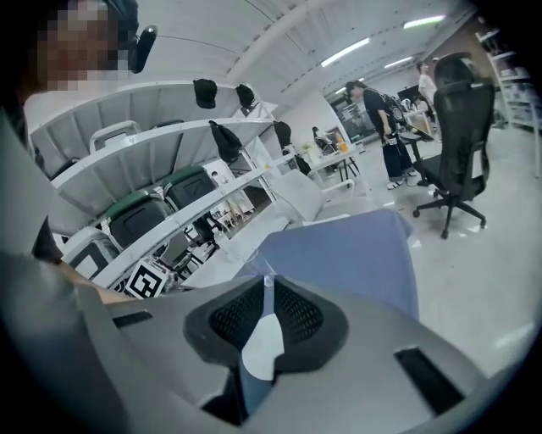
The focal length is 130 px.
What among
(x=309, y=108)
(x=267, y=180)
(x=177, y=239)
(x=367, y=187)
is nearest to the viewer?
(x=177, y=239)

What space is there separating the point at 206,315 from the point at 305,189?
40.15 inches

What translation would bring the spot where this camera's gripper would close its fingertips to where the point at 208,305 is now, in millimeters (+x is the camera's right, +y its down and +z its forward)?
(-29, -1, -48)

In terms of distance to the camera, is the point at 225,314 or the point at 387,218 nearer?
the point at 225,314

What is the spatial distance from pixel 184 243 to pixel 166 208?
832 mm

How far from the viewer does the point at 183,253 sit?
1151mm

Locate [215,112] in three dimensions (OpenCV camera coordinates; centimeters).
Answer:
(-59.9, -107.8, 108.1)

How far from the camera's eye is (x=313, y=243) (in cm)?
46.5

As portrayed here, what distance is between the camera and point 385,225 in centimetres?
31.7

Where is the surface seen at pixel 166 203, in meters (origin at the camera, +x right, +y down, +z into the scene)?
(-0.578, -0.059, 0.583)

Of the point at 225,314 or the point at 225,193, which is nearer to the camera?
the point at 225,314

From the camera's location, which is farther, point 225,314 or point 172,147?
point 172,147

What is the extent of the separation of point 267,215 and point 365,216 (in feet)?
3.131

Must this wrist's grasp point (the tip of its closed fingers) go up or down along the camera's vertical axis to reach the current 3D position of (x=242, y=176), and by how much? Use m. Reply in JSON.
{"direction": "up", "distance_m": 0.272}

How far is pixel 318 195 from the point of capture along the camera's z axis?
1046 millimetres

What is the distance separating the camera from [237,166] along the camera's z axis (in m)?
4.312

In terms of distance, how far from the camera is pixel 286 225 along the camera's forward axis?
0.918 m

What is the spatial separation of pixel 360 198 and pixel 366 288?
90.0 cm

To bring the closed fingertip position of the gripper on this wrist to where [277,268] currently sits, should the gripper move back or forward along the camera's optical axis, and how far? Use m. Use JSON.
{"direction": "forward", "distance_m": 0.352}

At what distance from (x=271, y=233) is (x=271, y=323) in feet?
1.734

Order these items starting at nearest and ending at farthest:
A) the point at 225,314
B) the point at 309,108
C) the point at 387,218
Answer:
the point at 225,314 < the point at 387,218 < the point at 309,108

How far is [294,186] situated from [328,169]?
350.4 cm

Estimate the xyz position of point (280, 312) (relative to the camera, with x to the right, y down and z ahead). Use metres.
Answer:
(0.007, 0.083, 0.092)

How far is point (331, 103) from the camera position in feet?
11.570

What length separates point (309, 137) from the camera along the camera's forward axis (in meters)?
4.151

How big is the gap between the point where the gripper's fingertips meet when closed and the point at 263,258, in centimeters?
28.7

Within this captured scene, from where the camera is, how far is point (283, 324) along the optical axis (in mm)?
87
